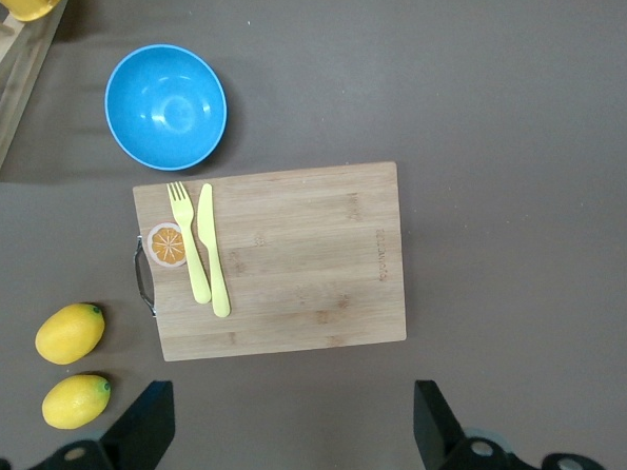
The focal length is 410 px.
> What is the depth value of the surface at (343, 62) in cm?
About 49.4 centimeters.
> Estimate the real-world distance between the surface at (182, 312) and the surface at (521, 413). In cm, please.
About 49.8 centimeters.
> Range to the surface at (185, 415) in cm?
About 58.3 centimeters.
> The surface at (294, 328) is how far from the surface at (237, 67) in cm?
About 33.7 centimeters.
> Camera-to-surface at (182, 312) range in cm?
About 54.1 centimeters.
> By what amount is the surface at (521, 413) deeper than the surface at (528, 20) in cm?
About 9.5 centimeters.
